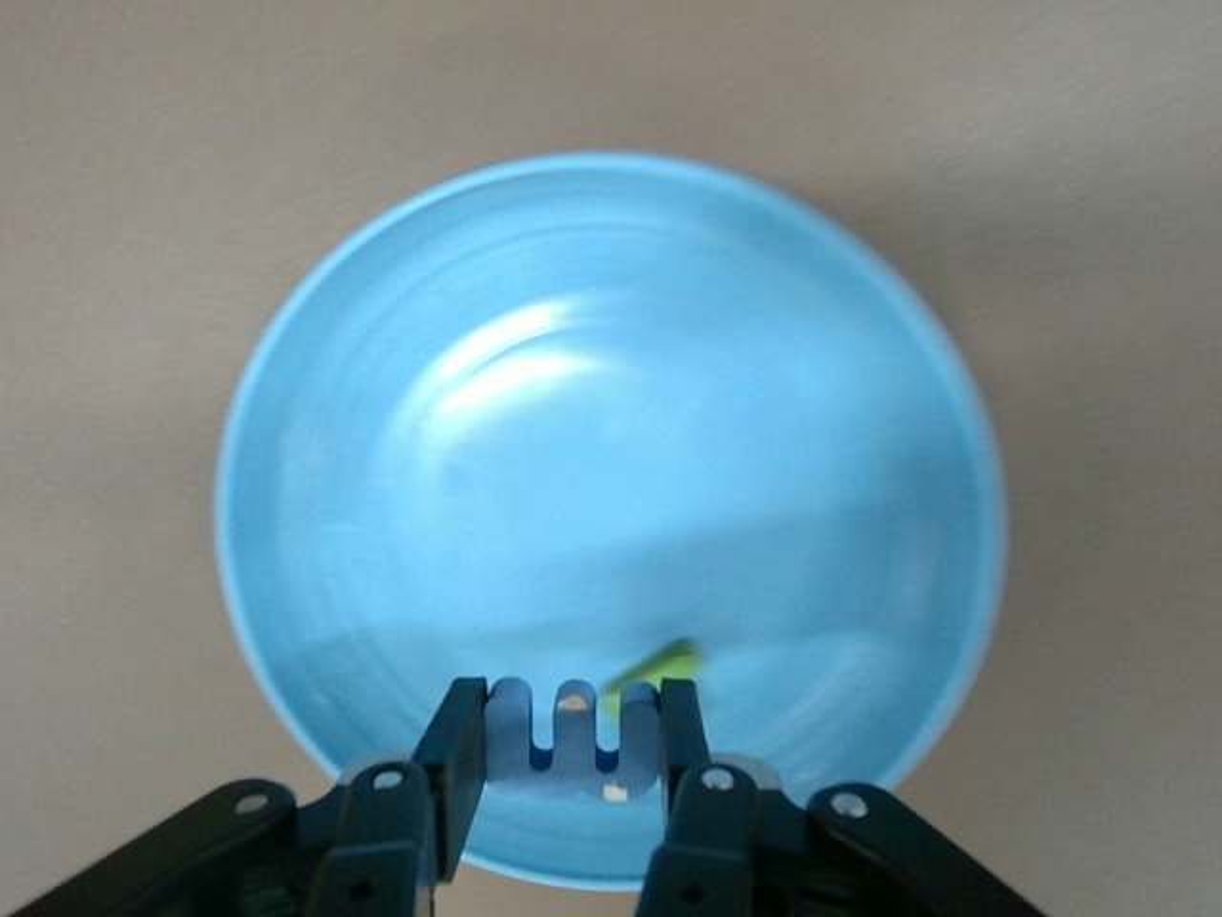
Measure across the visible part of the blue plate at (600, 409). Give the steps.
Physical size ≈ 19.3 cm
Edge pixels: (223, 447), (1001, 495)
Size in pixels = √((1001 - 223)² + (495 - 447)²) = 779 px
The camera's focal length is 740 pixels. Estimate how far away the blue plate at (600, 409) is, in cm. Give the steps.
Depth = focal length × physical size / size in pixels = 740 × 19.3 / 779 = 18.3 cm
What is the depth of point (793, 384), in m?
0.194
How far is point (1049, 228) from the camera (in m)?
0.188
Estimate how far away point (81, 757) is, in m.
0.246
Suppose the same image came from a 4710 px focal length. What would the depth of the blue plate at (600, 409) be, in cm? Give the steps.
Depth = focal length × physical size / size in pixels = 4710 × 19.3 / 779 = 116.7 cm
